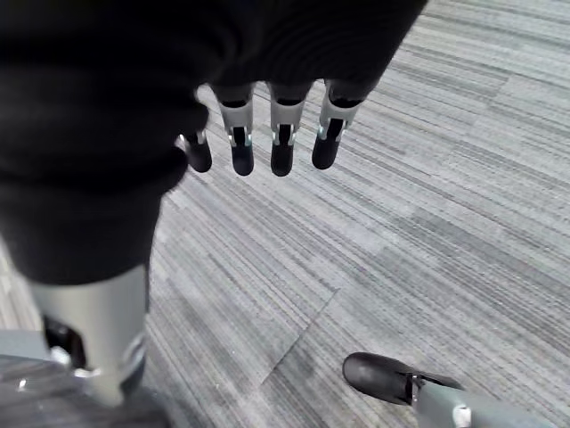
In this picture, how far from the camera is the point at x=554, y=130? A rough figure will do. 20 inches
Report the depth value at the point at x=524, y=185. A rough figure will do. 19 inches
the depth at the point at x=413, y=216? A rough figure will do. 21 inches
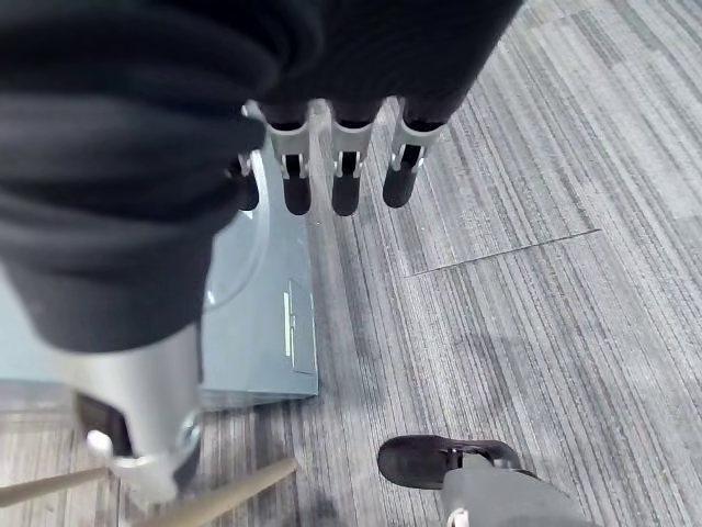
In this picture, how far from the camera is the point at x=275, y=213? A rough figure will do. 20 inches
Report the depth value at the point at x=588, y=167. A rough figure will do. 21 inches
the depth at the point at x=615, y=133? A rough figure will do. 21 inches
